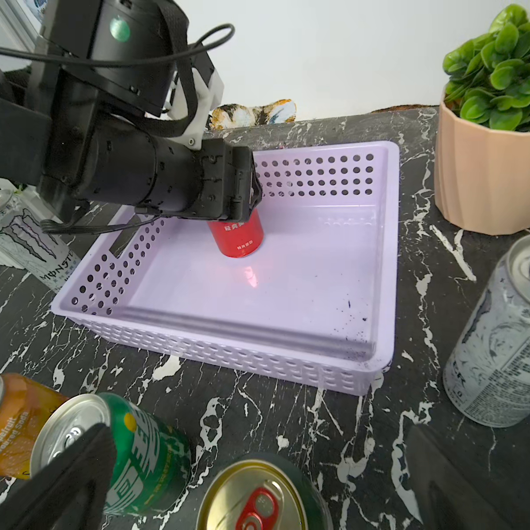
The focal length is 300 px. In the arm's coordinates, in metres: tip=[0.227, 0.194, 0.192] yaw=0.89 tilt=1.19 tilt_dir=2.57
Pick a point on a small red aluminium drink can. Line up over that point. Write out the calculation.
Small red aluminium drink can: at (236, 239)
Going straight down, the gripper lands at: (300, 477)
Gap right in the image: about -0.074 m
Gap up in the image: about 0.247 m
Image right, in the arm's axes = (cos(yaw), sin(yaw)) = (cos(0.89), sin(0.89)) = (0.629, 0.777)
Image up, in the arm's axes = (-sin(yaw), cos(yaw)) = (-0.777, 0.629)
Move = gap right * image right + gap up * image up = -0.074 * (0.629, 0.777) + 0.247 * (-0.777, 0.629) = (-0.238, 0.098) m
New position = tip + move = (0.227, 0.194) + (-0.238, 0.098) = (-0.011, 0.292) m
Length of the move = sqrt((-0.238)^2 + 0.098^2) = 0.257 m
Lined up before moving (within 0.02 m)? 0.257 >= 0.02, so no
